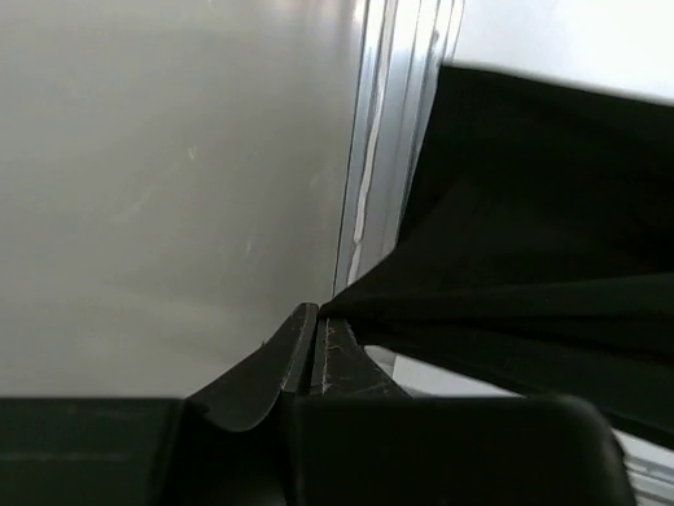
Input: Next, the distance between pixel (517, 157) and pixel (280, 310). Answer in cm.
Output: 21.1
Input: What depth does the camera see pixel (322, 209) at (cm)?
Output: 35.8
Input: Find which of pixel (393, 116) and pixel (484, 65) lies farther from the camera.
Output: pixel (393, 116)
